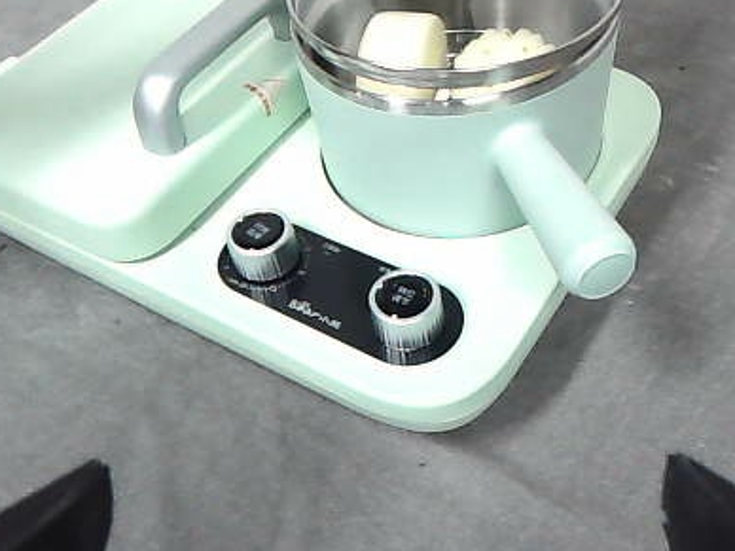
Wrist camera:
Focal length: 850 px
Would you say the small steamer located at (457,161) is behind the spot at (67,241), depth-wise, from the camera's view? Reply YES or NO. NO
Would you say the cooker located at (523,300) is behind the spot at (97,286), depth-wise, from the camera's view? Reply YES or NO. NO
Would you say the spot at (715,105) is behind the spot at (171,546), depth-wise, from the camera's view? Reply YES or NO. YES
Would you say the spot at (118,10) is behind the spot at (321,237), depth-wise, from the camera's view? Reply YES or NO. YES
